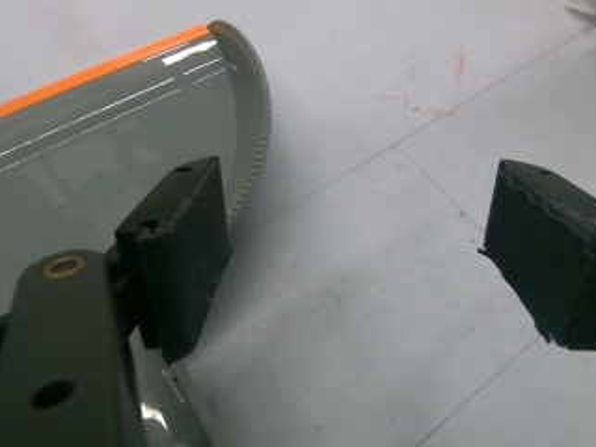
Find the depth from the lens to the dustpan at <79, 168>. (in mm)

Roughly 182 millimeters

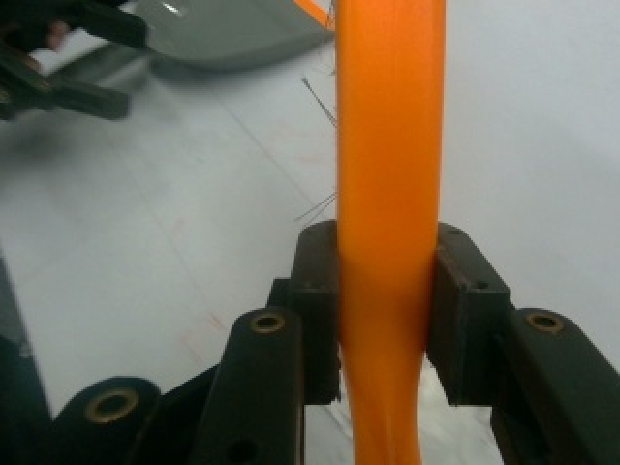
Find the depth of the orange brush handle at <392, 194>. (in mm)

Roughly 86 millimeters

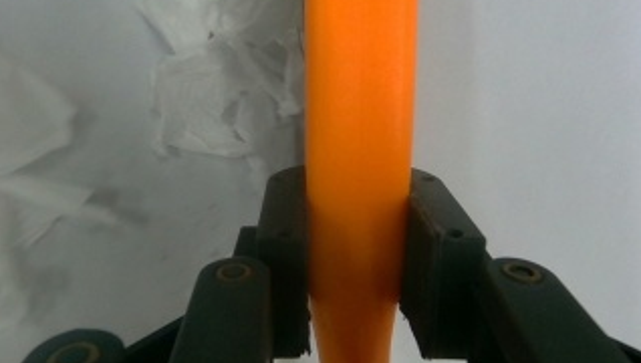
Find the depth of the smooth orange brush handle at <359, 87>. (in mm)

Roughly 84 millimeters

